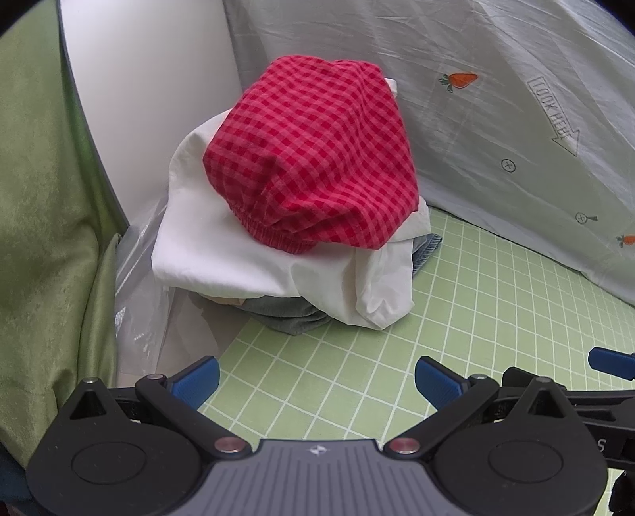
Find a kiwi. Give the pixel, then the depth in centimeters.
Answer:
I'd need a view that shows the kiwi, and this one doesn't.
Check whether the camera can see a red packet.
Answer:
No
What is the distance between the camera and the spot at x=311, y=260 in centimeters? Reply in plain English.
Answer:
About 27.6 cm.
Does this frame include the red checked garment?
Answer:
Yes
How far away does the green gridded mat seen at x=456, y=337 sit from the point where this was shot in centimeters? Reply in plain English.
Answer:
About 35.9 cm from the camera.
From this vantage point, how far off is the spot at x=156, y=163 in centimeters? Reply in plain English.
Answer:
Estimated at 46.5 cm.
